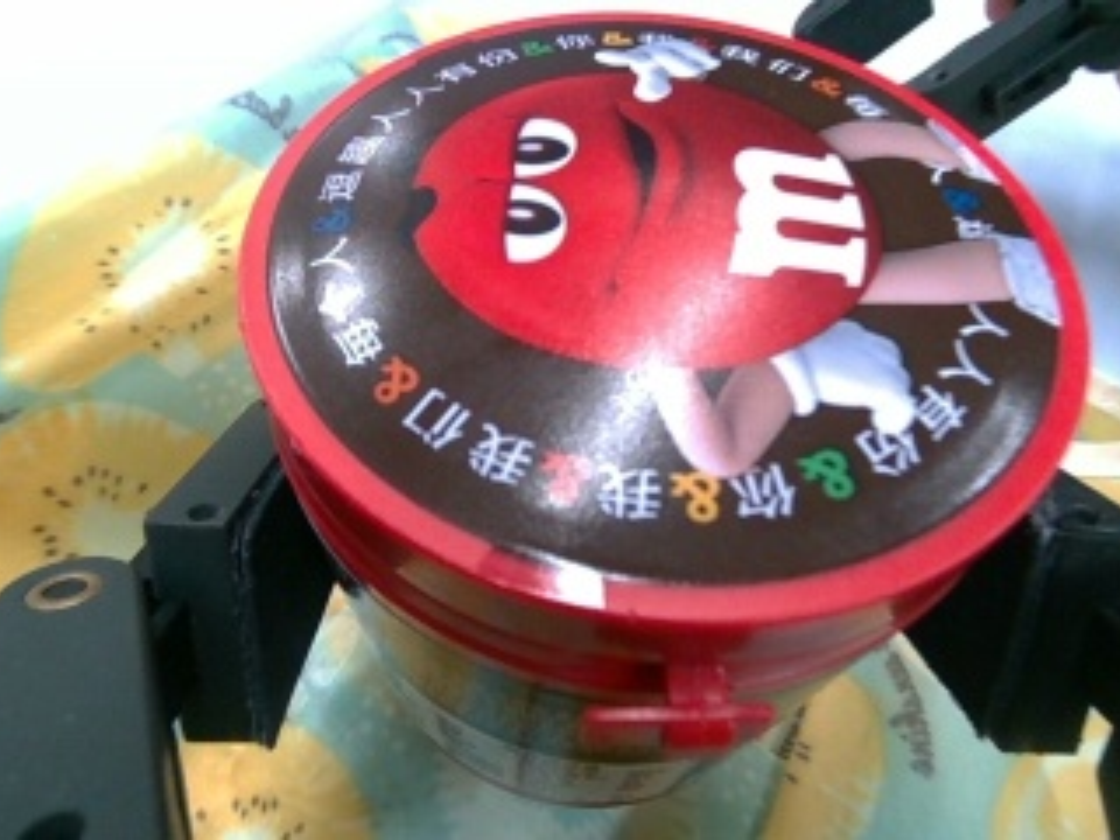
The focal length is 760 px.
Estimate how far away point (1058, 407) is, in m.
0.060
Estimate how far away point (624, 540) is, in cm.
5.4
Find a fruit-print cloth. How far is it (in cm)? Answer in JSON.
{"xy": [15, 379], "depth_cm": 10.5}
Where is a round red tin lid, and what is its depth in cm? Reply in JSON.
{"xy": [663, 316], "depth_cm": 6.4}
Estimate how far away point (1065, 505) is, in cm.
7.4
